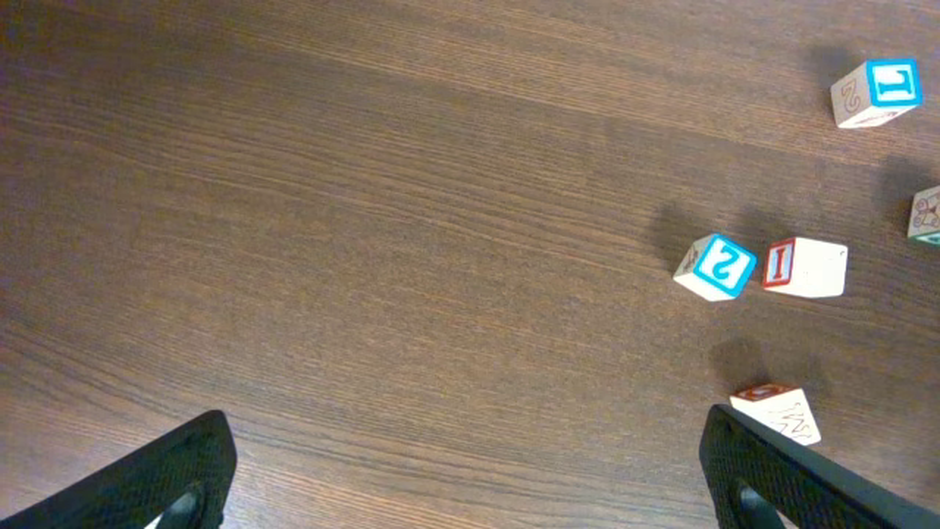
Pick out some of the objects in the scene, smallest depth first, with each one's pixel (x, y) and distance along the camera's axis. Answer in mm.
white letter block: [785, 410], 271 mm
white letter block: [808, 268], 281 mm
white letter block: [714, 268], 283 mm
white letter block: [876, 93], 292 mm

